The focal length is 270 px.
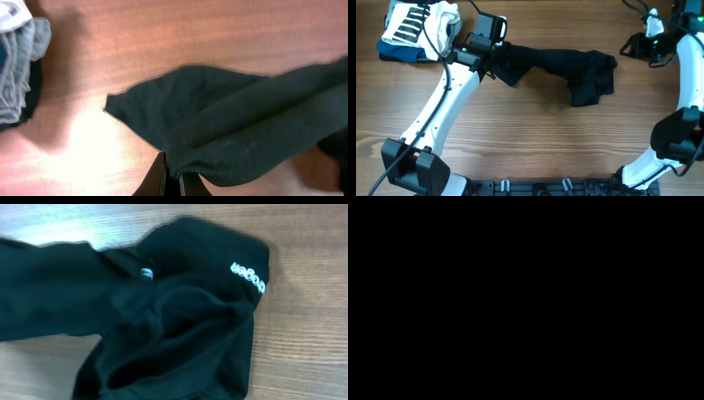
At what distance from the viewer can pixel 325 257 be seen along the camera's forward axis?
237 millimetres

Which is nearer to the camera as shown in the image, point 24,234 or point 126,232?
point 126,232

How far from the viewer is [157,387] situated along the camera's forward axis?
10.28 inches

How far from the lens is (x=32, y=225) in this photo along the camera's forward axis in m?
0.348

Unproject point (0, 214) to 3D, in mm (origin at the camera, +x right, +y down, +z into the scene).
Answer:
(-232, -117, 365)

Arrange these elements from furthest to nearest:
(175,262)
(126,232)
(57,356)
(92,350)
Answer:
(57,356)
(92,350)
(126,232)
(175,262)

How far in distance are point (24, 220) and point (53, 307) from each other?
0.450 feet

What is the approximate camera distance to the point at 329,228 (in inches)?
9.24

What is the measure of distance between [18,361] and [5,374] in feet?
0.125

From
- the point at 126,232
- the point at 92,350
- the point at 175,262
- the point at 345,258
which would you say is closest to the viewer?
the point at 345,258

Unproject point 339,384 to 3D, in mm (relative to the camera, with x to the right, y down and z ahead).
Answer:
(148, 73, 239)

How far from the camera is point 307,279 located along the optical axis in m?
0.243

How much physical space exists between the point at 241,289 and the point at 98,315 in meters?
0.157

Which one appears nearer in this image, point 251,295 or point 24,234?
point 251,295

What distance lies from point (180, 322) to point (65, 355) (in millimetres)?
172

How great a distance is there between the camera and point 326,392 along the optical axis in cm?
24.4

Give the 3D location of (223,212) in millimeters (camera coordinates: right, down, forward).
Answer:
(47, -84, 264)

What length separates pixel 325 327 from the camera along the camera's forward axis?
0.790 ft

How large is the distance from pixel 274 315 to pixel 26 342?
322mm

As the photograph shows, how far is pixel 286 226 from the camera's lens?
24.6 cm

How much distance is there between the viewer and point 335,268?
0.235 meters

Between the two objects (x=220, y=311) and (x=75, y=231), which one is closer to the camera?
(x=220, y=311)
